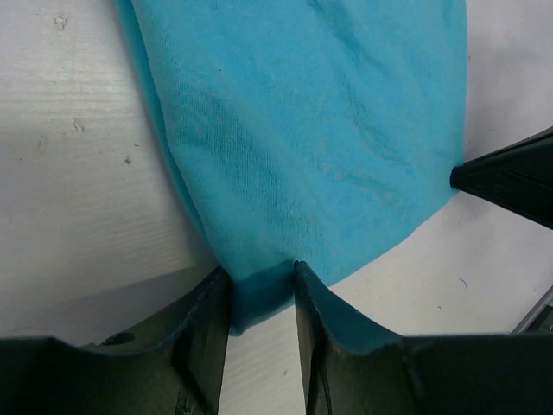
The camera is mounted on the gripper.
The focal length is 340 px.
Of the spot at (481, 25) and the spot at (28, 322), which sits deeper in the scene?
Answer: the spot at (481, 25)
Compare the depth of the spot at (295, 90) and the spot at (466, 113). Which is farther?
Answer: the spot at (466, 113)
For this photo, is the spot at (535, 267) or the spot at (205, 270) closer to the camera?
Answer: the spot at (205, 270)
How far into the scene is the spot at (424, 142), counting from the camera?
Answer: 21.8 cm
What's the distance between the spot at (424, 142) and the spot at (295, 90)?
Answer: 11.1 cm
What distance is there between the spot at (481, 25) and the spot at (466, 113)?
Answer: 6.8 cm
